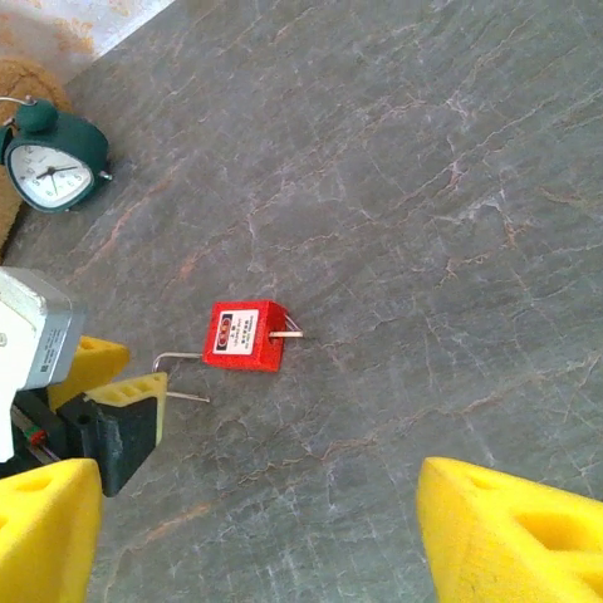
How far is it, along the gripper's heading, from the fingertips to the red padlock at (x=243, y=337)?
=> 17.7 cm
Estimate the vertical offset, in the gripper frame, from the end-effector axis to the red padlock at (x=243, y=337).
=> down 7.3 cm
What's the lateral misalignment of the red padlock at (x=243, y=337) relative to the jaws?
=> left 0.9 cm
